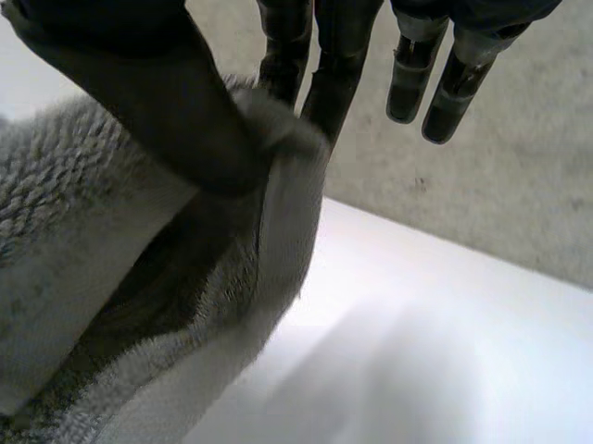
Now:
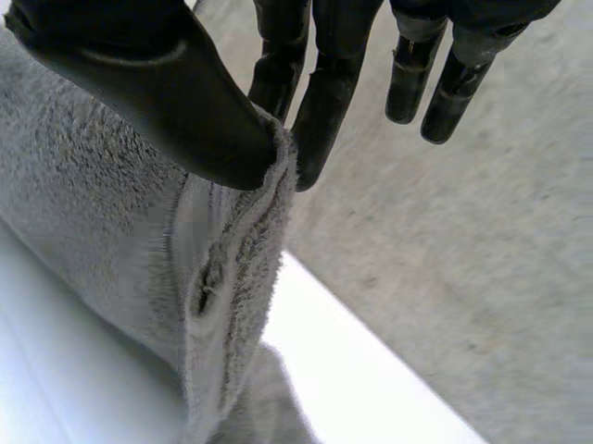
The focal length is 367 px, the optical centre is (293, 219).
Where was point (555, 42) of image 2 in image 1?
out of view
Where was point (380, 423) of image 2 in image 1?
[503, 330]
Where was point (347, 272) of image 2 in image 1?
[391, 186]
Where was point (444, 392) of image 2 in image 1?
[563, 273]
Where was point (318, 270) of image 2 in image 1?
[357, 199]
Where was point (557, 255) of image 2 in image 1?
out of view
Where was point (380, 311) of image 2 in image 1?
[446, 212]
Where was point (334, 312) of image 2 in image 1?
[394, 233]
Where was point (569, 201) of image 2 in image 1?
out of view
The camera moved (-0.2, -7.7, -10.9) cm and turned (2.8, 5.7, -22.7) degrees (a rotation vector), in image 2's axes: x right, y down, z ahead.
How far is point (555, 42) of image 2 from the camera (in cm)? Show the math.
In image 1: out of view, so can't triangulate
Depth ≈ 57.6 cm
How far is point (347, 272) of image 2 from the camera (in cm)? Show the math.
In image 1: (391, 186)
Lens distortion: small
Corrected for the turn = (391, 186) rotated by (-2.8, -5.7, 22.7) degrees = (355, 236)
Disparity in y = 236 - 272 = -36 px
Pixels from centre = 236 - 219 = 17 px
Depth = (focal length × move down - pixels from centre × move ahead) / disparity = (367 × (-7.7) - 17 × (-10.9)) / (-36) = (-2825.9 - (-185.3)) / (-36) = -2640.6 / (-36) = 73.3 cm
